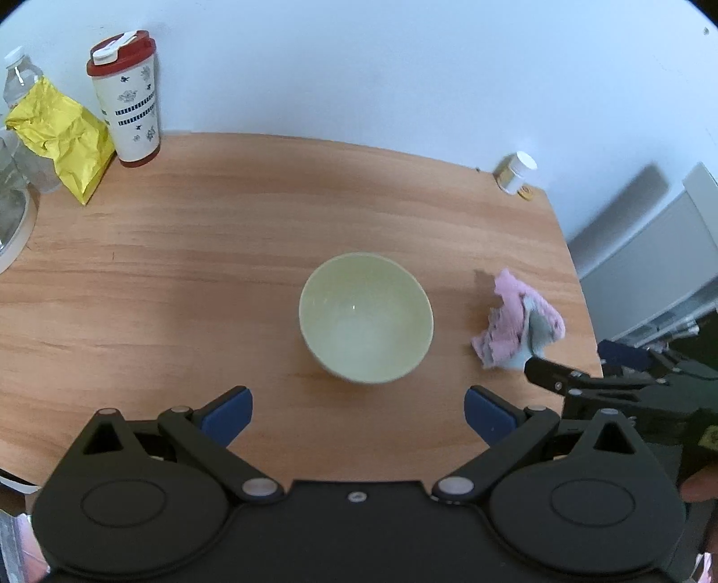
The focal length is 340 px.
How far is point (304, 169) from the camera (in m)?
0.42
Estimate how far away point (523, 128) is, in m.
0.43
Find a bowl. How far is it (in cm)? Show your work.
Pixel: (365, 312)
Edge pixels: (299, 317), (432, 317)
Span in pixels = 432 − 299 = 133 px
Real span ≈ 11.7 cm
Distance from the camera = focal length × real span ÷ span in pixels = 340 × 11.7 ÷ 133 = 29.9 cm
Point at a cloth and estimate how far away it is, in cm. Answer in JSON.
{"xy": [527, 322], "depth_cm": 35.6}
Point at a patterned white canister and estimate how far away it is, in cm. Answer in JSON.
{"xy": [128, 108], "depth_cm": 27.6}
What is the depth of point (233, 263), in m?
0.34
